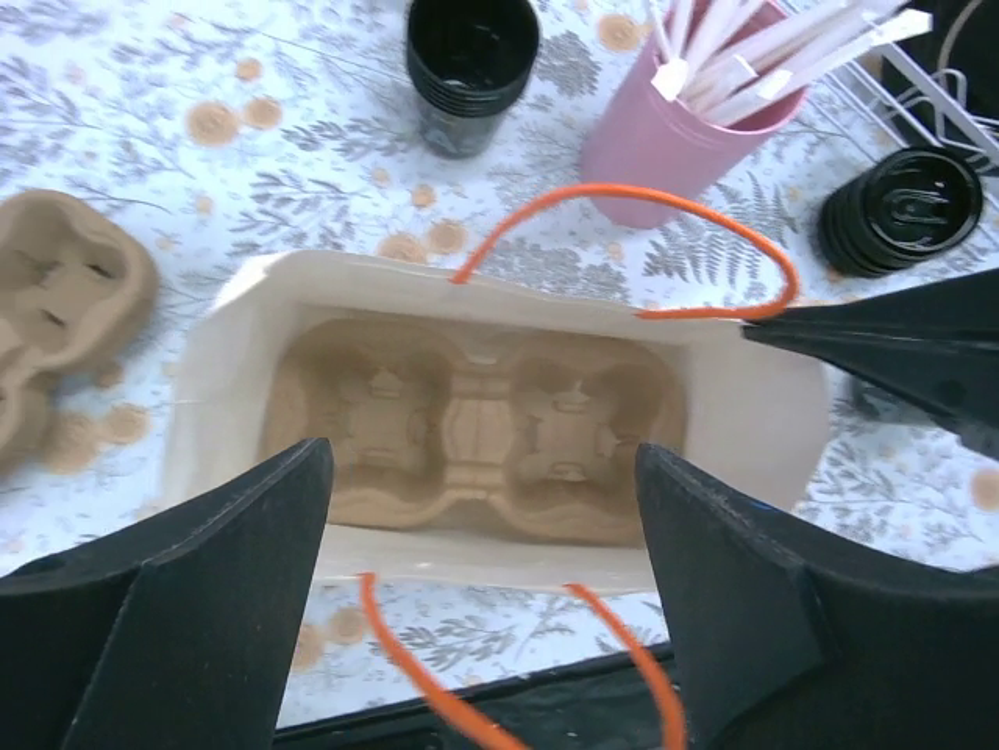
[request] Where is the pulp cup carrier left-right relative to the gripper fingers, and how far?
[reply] 4 mm to the left
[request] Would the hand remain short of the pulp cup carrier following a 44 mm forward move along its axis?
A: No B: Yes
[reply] B
